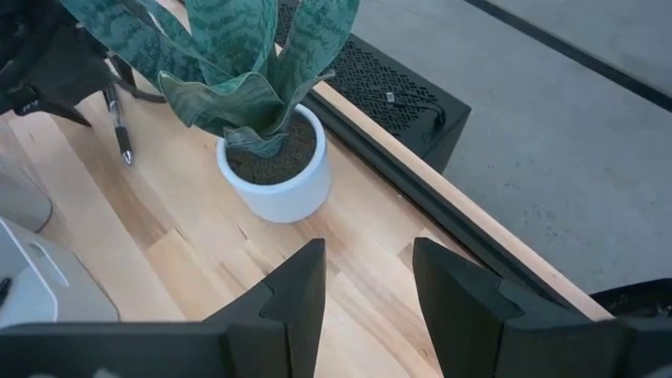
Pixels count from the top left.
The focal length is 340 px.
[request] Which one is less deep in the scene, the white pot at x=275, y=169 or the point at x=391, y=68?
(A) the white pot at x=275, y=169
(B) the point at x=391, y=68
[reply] (A)
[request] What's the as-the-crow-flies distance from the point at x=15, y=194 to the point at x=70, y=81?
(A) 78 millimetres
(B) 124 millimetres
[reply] (B)
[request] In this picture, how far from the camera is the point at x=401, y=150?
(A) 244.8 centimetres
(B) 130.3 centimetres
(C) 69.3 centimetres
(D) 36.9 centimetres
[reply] (D)
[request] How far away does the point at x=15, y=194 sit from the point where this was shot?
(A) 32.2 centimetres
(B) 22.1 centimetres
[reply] (A)
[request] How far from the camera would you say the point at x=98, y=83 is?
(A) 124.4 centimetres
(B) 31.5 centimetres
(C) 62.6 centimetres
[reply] (B)
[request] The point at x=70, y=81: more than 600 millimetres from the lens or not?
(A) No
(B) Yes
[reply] (A)
